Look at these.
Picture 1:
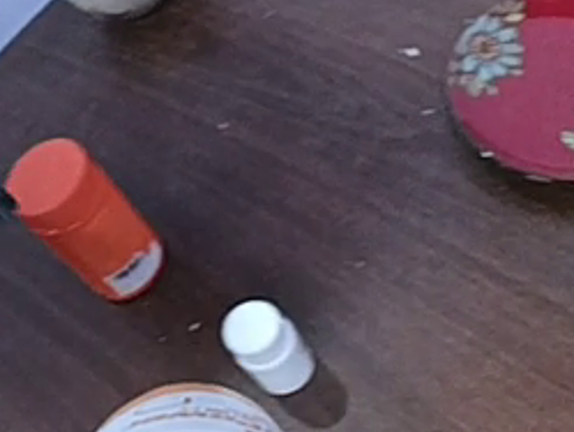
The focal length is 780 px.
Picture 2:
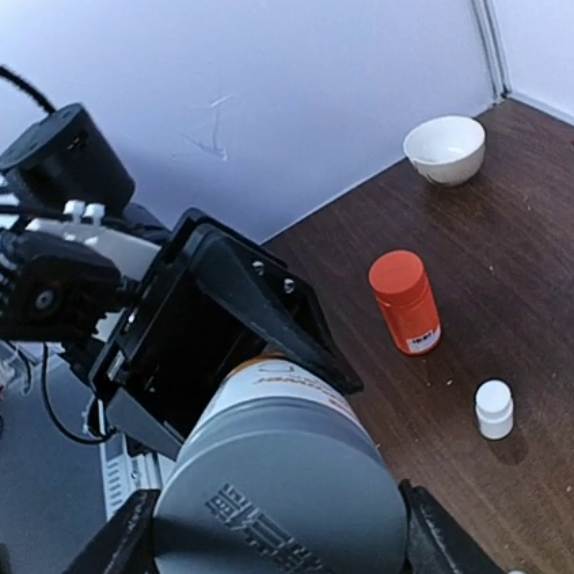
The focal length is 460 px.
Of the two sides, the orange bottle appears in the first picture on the left.
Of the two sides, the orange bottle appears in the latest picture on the right.
